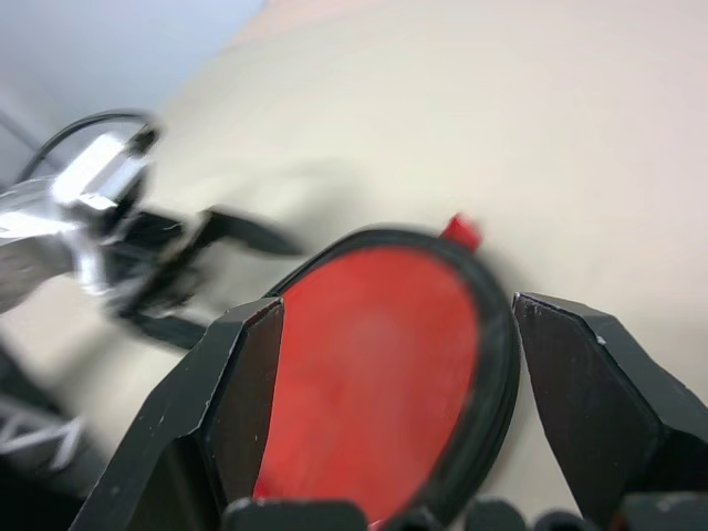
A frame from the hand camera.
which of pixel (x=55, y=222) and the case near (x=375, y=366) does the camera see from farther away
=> Probably pixel (x=55, y=222).
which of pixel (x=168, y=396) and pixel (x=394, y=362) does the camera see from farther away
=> Probably pixel (x=394, y=362).
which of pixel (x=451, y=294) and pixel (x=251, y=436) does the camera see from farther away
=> Probably pixel (x=451, y=294).
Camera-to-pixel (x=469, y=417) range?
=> About 17.5cm.
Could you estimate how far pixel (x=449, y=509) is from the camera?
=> 15.9cm from the camera.
